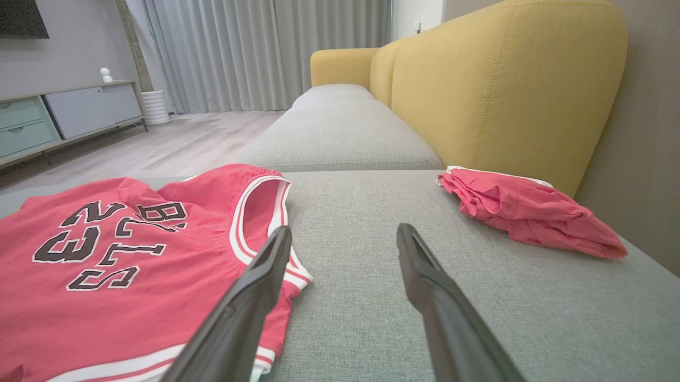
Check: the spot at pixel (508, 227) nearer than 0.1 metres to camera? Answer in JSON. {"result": false}
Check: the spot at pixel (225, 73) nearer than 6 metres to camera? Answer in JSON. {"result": true}
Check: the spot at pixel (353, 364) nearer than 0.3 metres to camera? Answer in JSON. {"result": true}
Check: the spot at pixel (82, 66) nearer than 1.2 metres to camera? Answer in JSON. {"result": false}
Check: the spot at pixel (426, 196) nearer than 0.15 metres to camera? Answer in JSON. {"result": false}
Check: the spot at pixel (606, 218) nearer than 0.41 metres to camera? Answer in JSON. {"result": false}
